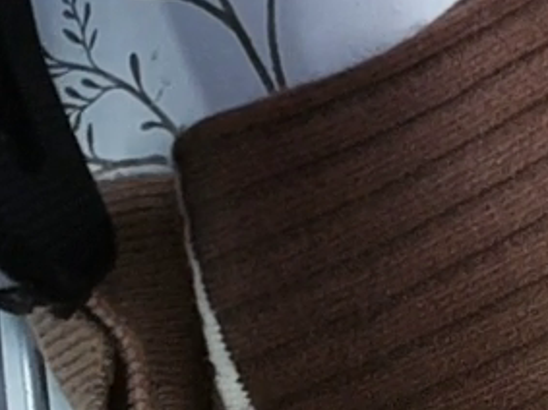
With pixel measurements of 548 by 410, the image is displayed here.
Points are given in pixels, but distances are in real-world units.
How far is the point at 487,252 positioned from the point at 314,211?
25 millimetres

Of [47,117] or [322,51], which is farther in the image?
[322,51]

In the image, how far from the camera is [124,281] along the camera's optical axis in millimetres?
96

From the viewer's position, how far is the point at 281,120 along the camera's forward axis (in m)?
0.10

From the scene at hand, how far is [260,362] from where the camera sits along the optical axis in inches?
3.65

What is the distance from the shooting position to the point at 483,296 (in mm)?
80

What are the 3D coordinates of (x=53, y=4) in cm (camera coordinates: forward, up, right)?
(14.1, 4.6, -5.1)

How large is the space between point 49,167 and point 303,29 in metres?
0.05

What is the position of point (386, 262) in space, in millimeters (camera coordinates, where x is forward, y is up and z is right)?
(88, -8, 15)

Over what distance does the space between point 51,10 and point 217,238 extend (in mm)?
78

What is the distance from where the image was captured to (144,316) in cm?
9.5

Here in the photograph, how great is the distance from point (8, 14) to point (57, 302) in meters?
0.04

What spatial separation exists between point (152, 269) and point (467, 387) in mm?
49

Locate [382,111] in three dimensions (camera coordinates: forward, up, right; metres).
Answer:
(0.092, 0.013, 0.015)

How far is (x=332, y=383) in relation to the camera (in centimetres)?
8.7

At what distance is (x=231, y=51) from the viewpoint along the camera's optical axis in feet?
0.37

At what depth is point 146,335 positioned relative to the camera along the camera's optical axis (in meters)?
0.09

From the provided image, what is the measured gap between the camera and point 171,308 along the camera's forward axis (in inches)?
3.85

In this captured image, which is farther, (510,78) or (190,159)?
(190,159)

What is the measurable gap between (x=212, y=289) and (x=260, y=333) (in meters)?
0.01

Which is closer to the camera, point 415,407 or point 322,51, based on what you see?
point 415,407
